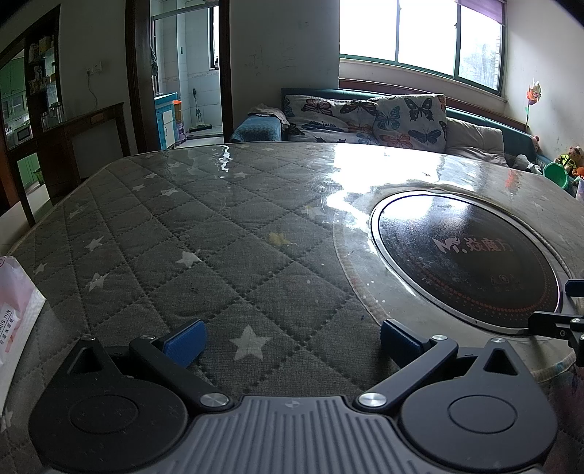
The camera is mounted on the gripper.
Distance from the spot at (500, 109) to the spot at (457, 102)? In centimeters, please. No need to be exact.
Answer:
84 cm
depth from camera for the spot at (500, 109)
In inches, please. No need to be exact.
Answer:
83 in
